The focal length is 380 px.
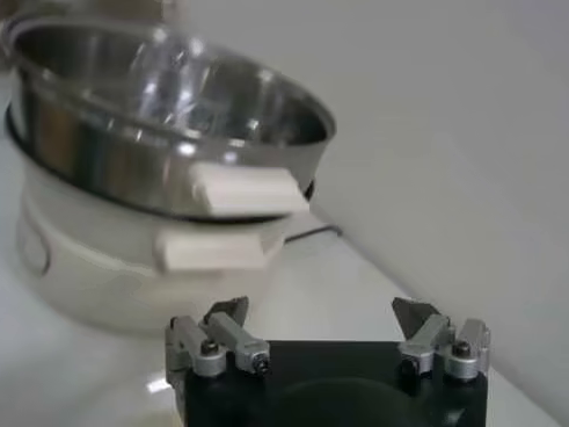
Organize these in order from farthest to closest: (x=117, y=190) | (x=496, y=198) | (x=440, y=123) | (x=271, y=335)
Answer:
1. (x=440, y=123)
2. (x=496, y=198)
3. (x=271, y=335)
4. (x=117, y=190)

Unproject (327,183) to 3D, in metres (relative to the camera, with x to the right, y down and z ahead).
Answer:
(0.079, -0.054, 0.692)

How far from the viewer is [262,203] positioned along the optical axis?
0.28 m

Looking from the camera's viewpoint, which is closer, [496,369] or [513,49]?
[513,49]

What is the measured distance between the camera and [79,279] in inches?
12.59

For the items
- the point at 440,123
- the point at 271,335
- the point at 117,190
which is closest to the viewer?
the point at 117,190

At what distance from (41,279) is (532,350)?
542 millimetres

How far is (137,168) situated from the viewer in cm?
26.8

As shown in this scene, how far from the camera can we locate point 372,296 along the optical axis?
1.623 feet

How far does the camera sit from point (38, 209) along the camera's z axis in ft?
1.01

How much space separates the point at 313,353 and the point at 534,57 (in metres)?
0.44

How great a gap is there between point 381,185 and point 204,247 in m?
0.38

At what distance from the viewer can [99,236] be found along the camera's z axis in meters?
0.30

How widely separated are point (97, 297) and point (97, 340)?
0.04 meters

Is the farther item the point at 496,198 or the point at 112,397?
the point at 496,198

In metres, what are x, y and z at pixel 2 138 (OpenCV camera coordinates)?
(-0.364, -0.097, 0.509)

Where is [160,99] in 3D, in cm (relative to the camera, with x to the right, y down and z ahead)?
(-13.4, -12.4, 41.8)

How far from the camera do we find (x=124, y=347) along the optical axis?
34.2 centimetres

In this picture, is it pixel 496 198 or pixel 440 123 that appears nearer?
pixel 496 198

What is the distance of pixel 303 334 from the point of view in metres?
0.41

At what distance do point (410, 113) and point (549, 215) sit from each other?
0.23 m

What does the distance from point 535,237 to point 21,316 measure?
53.9 centimetres

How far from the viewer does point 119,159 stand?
26.6 centimetres
